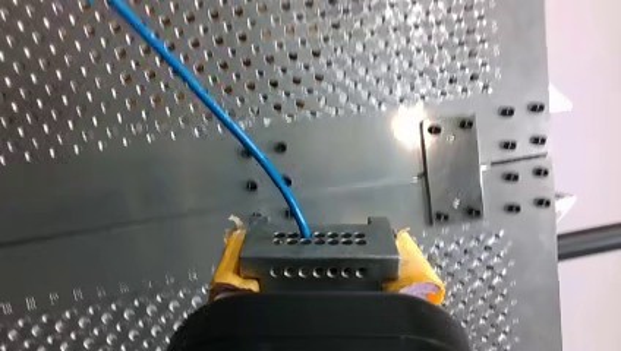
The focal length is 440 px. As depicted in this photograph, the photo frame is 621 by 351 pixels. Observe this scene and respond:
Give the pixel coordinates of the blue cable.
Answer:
(213, 110)

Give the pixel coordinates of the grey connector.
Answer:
(320,249)

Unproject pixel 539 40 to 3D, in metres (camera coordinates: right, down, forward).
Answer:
(0.206, -0.134, 0.401)

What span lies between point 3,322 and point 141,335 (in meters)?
0.12

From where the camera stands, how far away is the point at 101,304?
0.39 m

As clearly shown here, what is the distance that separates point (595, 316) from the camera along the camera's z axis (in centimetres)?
47.3

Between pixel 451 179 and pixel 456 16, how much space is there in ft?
0.47

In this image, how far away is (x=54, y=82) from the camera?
360mm

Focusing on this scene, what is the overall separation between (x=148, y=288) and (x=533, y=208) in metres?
0.37

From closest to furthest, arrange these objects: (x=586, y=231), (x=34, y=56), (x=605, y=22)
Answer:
(x=34, y=56)
(x=605, y=22)
(x=586, y=231)

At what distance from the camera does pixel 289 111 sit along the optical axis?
385 millimetres

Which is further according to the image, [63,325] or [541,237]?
[541,237]

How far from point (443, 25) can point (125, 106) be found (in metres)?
0.28

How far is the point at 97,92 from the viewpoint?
36.5cm

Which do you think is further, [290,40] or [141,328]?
[141,328]

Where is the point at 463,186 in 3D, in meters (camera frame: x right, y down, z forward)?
(0.140, -0.001, 0.409)

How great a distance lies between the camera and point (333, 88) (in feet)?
1.27

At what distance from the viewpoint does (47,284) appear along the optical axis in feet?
1.26

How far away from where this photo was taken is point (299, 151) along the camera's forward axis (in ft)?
1.28
